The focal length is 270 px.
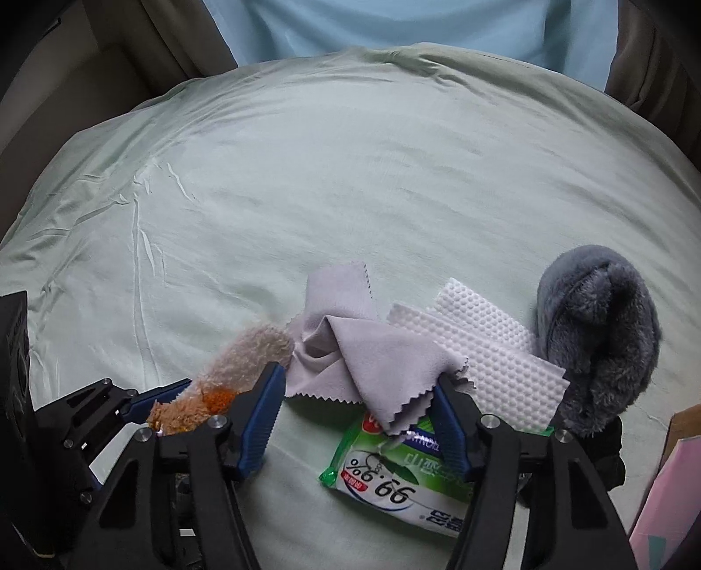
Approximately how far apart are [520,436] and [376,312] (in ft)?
0.322

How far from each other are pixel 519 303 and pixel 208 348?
0.664 feet

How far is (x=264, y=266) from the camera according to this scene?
0.600 feet

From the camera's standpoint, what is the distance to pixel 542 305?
114mm

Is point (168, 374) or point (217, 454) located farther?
point (168, 374)

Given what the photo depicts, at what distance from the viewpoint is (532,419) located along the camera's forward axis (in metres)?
0.089

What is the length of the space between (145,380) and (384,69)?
51.3 cm

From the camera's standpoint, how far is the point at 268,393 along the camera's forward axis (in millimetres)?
95

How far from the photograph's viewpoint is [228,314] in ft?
0.562

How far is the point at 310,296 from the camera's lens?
0.152 m

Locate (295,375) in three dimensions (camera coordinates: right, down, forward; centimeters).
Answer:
(-2.8, 4.0, 13.4)

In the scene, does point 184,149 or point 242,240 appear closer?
point 242,240

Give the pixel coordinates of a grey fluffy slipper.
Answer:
(600, 333)

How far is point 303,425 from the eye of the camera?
0.134 meters

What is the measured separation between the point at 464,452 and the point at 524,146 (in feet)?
0.921

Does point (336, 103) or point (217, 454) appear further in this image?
point (336, 103)

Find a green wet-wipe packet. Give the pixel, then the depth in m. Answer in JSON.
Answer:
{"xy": [394, 478], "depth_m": 0.090}

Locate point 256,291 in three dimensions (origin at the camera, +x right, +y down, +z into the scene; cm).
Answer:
(-6.4, -0.5, 17.5)

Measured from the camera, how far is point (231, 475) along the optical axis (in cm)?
6.0
